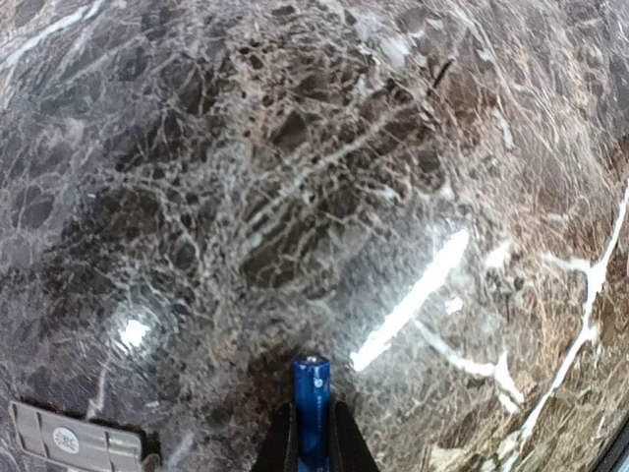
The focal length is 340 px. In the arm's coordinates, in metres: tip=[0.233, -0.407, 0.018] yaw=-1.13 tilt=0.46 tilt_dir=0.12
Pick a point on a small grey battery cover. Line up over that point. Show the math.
Small grey battery cover: pixel (64, 442)
Spot straight below the gripper: (314, 416)
Error right in the picture ≈ -0.089 m
Error up in the picture ≈ -0.018 m
Picture right, in the arm's axes = (cos(yaw), sin(yaw)) = (cos(-1.13), sin(-1.13)) = (0.427, -0.904)
Picture up, in the arm's axes = (-sin(yaw), cos(yaw)) = (0.904, 0.427)
Move = error right * picture right + error up * picture up = -0.089 * (0.427, -0.904) + (-0.018) * (0.904, 0.427) = (-0.054, 0.073) m
Goal = tip + move = (0.233, -0.407) + (-0.054, 0.073) = (0.179, -0.334) m
Length of the move = sqrt((-0.054)^2 + 0.073^2) = 0.091 m
Lined up before the move (within 0.02 m)? 0.091 >= 0.02, so no
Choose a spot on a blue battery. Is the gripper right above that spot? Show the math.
Blue battery: pixel (311, 369)
Spot straight below the gripper: (314, 416)
Error right in the picture ≈ -0.001 m
Error up in the picture ≈ 0.018 m
Picture right, in the arm's axes = (cos(yaw), sin(yaw)) = (cos(-1.13), sin(-1.13)) = (0.427, -0.904)
Picture up, in the arm's axes = (-sin(yaw), cos(yaw)) = (0.904, 0.427)
Move = error right * picture right + error up * picture up = -0.001 * (0.427, -0.904) + 0.018 * (0.904, 0.427) = (0.016, 0.009) m
Goal = tip + move = (0.233, -0.407) + (0.016, 0.009) = (0.249, -0.398) m
Length of the move = sqrt(0.016^2 + 0.009^2) = 0.018 m
Lined up (within 0.02 m)? 0.018 < 0.02, so yes
